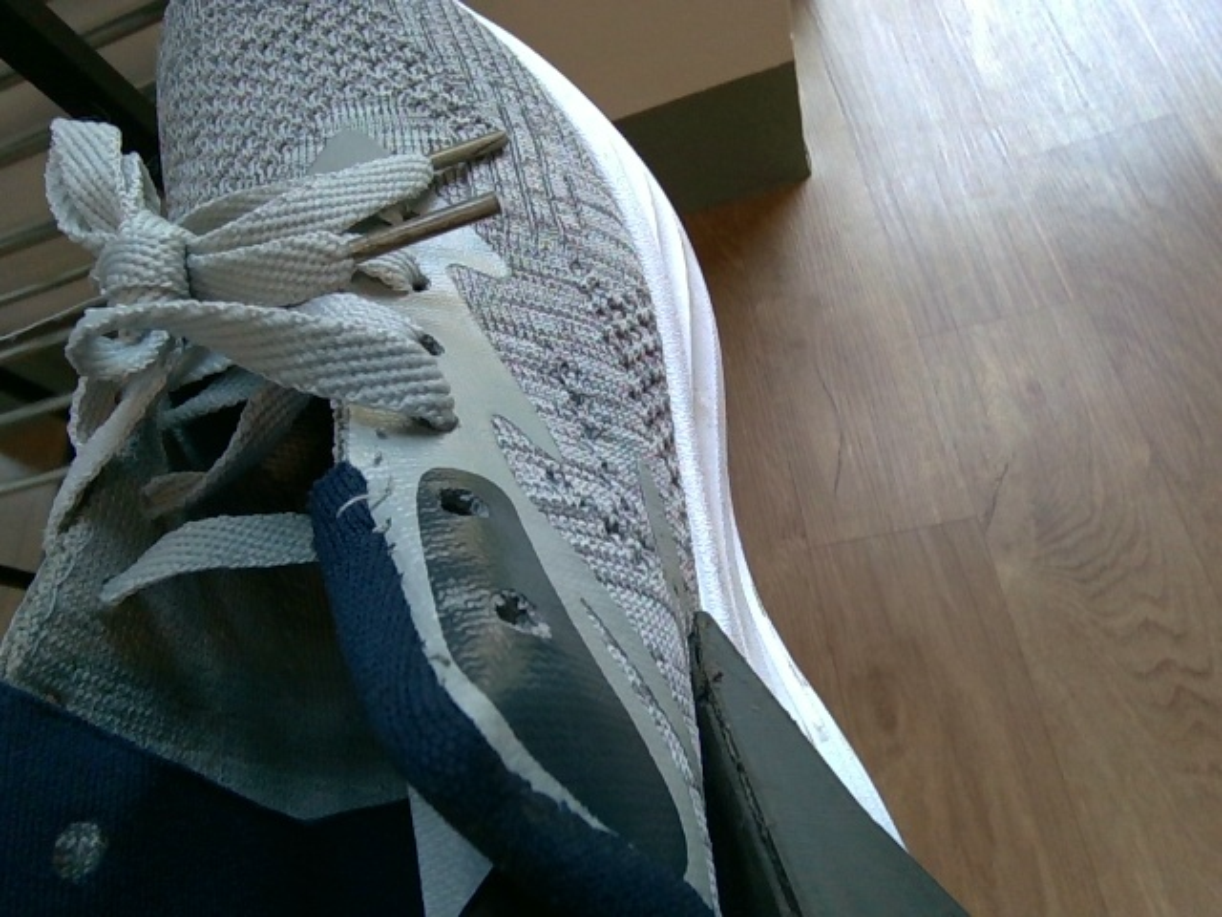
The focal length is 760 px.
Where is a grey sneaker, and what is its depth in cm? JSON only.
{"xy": [371, 554], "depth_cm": 6.5}
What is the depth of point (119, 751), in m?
0.103
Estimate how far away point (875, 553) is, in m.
0.533
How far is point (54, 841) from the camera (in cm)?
9.5
